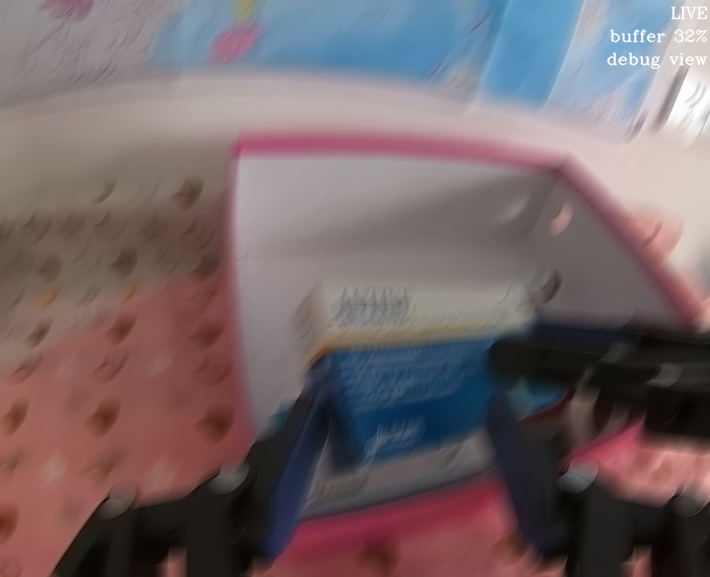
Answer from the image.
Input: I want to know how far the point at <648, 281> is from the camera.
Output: About 24.4 cm from the camera.
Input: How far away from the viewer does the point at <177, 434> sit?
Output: Maybe 21.4 cm.
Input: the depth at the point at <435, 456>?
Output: Its depth is about 20.9 cm.
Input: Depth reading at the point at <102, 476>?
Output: Depth: 18.2 cm.
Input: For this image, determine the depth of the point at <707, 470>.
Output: About 21.6 cm.
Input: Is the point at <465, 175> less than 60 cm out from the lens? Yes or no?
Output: Yes
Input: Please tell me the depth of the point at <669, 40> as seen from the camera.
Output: Depth: 25.5 cm.
